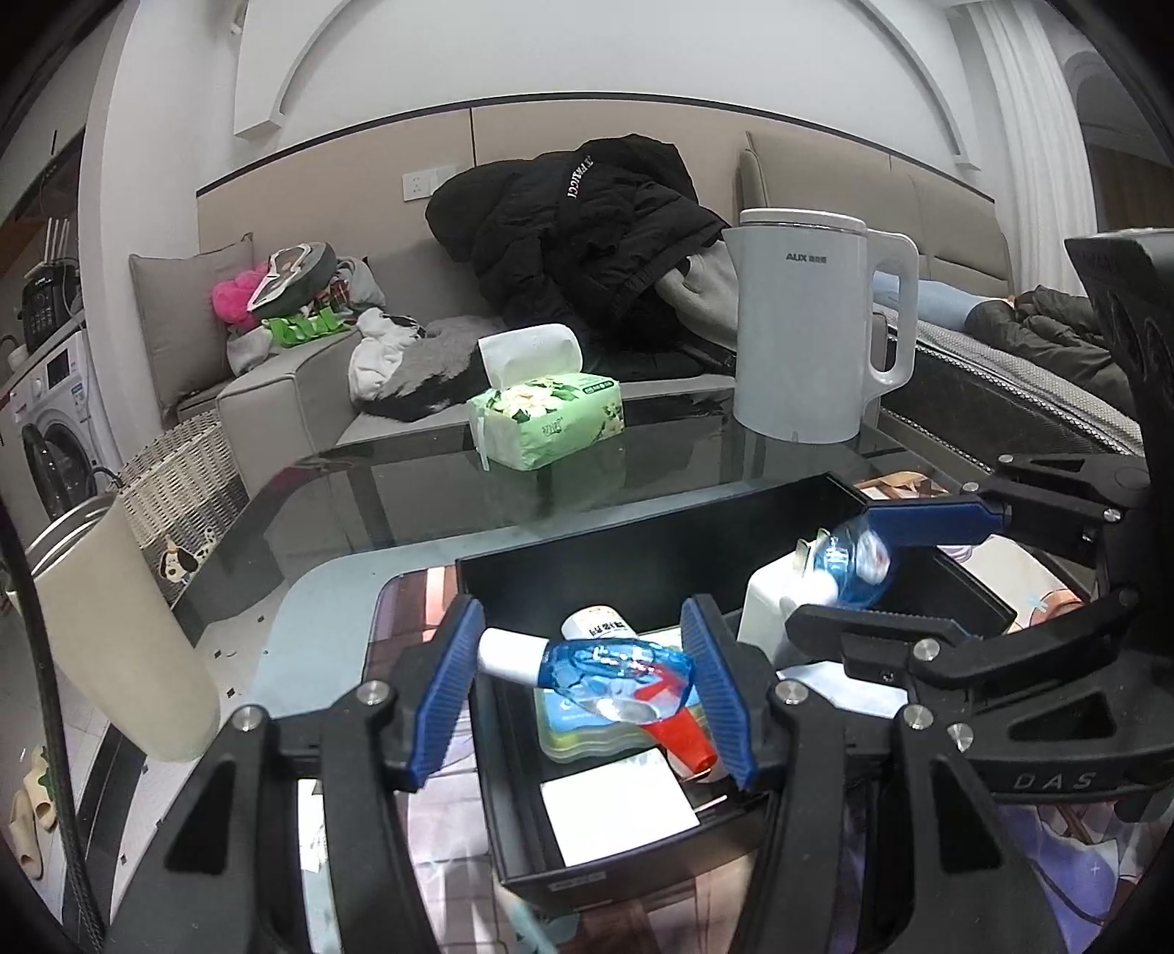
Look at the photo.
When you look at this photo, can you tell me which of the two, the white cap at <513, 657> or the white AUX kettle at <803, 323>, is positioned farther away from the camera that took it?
The white AUX kettle.
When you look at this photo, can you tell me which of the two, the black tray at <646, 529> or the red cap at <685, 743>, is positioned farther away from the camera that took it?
The black tray.
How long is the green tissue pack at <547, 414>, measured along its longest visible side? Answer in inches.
5.6 in.
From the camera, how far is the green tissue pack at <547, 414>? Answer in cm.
36.7 cm.
